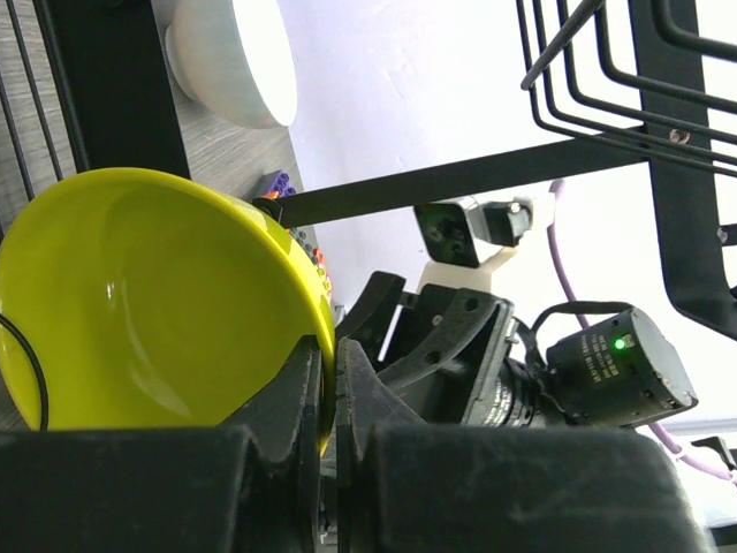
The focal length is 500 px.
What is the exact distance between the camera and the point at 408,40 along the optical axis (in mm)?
581

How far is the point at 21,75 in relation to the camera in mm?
202

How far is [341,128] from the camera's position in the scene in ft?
2.05

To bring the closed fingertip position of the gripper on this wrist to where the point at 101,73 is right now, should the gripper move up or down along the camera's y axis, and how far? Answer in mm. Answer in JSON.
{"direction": "up", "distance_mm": 104}

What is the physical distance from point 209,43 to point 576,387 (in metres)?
0.29

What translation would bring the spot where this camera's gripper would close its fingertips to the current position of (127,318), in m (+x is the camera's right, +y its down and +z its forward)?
(-0.072, -0.004, 0.019)

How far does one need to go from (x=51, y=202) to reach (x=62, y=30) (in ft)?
0.35

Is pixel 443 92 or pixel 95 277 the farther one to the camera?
pixel 443 92

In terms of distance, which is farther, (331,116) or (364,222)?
(364,222)

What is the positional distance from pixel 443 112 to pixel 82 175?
1.773 feet

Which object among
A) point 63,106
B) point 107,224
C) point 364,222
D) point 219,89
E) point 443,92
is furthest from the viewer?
point 364,222

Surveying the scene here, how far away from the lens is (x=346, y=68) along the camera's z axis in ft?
1.95

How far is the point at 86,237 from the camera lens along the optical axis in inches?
5.89

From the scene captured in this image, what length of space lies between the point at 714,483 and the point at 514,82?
0.45 m

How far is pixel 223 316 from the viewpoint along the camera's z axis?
167mm

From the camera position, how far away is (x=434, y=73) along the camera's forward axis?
595mm

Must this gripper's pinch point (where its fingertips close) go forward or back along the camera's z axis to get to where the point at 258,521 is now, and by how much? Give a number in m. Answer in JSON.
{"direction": "back", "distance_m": 0.108}

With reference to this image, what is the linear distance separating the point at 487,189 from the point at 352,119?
15.50 inches

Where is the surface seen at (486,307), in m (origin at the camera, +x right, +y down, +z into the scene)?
(0.055, 0.014, 0.238)

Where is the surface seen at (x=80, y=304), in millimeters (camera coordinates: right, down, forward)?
(-96, 9, 159)

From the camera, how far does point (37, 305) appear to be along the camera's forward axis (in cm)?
14.9

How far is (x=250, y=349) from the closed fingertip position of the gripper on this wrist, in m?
0.03

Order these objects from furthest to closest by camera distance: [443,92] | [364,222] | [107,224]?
[364,222], [443,92], [107,224]

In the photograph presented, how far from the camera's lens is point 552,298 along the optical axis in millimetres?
712

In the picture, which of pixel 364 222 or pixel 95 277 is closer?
pixel 95 277

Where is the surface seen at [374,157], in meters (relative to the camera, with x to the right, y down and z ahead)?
(0.007, -0.152, 0.639)

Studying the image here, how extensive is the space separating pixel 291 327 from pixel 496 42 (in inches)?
21.06
